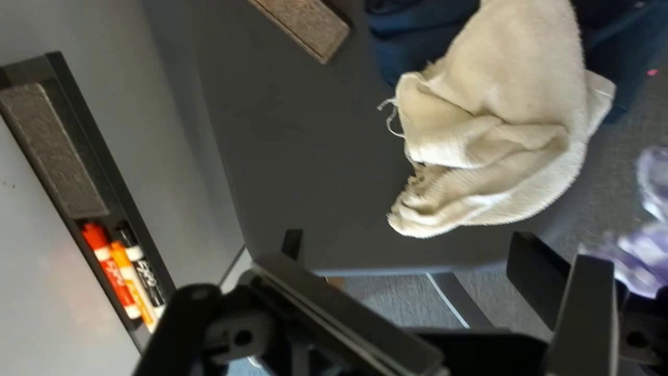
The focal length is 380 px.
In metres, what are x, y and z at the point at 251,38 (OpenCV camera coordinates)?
(-0.097, -0.177, 0.448)

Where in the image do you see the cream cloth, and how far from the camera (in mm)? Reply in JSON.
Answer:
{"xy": [501, 120], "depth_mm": 385}

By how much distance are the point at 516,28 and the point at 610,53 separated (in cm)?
10.4

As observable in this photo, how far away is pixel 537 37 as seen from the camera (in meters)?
0.339

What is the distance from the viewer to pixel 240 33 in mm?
447

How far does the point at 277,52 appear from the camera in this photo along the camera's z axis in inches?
17.79

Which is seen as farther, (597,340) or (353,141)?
(353,141)

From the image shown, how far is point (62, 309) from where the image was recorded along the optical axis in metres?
0.413

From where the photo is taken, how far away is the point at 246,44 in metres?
0.453

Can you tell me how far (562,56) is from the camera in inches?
13.47

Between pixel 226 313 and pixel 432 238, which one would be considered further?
pixel 432 238

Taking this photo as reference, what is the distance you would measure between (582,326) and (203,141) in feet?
2.184

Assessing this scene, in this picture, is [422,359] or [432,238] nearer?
[422,359]

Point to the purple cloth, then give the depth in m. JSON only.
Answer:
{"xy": [642, 250], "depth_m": 0.268}

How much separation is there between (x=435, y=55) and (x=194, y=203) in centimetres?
45.8

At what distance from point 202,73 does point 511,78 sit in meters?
0.356

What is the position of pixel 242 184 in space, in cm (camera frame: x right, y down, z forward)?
(-13.3, -0.8, 55.0)

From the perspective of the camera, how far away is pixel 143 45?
0.534m

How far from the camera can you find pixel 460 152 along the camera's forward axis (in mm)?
397
